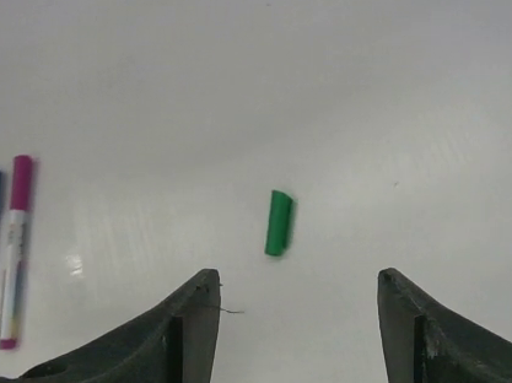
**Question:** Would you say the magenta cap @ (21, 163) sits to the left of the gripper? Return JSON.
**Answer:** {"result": true}

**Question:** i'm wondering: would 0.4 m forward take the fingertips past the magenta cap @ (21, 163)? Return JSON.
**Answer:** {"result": true}

